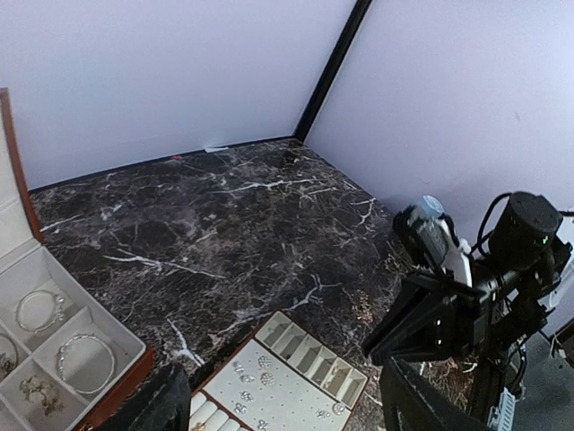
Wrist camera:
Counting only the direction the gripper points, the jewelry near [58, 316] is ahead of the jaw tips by 13.6 centimeters.
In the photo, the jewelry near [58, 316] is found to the left of the gripper.
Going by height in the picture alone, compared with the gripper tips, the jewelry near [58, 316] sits higher.
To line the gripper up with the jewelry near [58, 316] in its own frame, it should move 24.7 centimeters to the left and 12.2 centimeters down.
